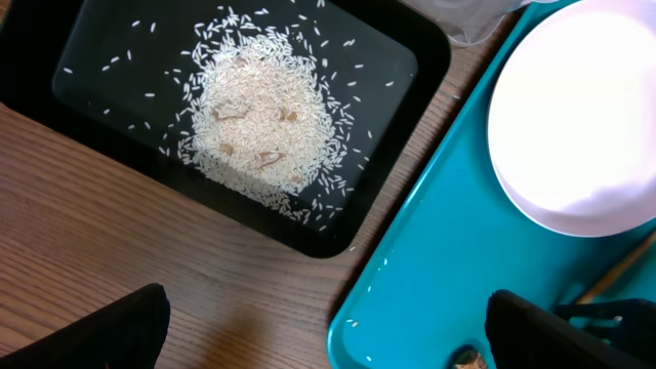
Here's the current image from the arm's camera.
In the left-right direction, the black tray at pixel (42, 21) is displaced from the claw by 197 mm to the left.
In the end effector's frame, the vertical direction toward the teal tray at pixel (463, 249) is down.
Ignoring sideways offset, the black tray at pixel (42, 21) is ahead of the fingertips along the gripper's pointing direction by 183 mm.
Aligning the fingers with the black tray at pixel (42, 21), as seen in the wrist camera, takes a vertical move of 74 mm up.
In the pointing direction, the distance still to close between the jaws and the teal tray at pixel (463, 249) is 167 mm.
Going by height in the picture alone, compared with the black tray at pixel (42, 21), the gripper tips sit lower.
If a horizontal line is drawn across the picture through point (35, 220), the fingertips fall below it.
